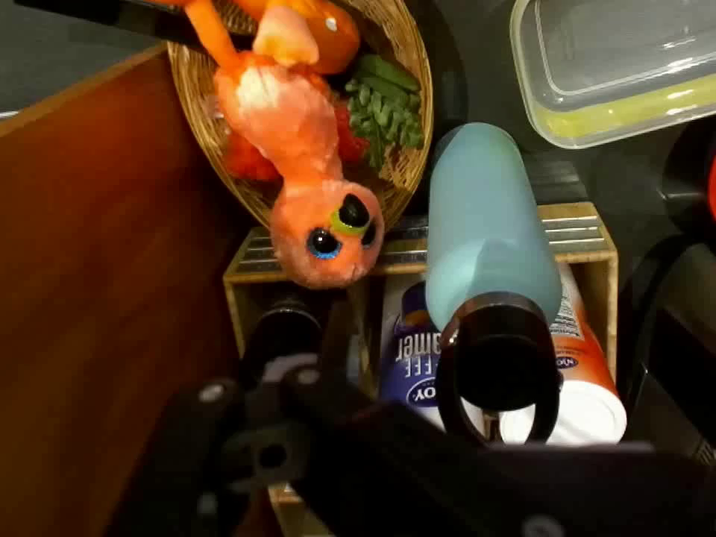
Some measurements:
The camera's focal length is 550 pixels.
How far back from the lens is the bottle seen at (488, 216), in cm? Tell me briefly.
The distance between the lens and the bottle seen at (488, 216) is 30.4 cm.
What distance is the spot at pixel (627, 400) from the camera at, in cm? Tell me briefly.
From where the picture was taken, the spot at pixel (627, 400) is about 49.0 cm away.
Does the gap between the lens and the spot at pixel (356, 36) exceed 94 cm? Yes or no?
no
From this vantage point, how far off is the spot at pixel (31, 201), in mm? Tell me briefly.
Measured from the camera, the spot at pixel (31, 201) is 269 mm away.
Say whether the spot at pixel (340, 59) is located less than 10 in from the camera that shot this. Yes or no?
no
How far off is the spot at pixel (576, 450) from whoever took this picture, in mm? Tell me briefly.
The spot at pixel (576, 450) sits 94 mm from the camera.
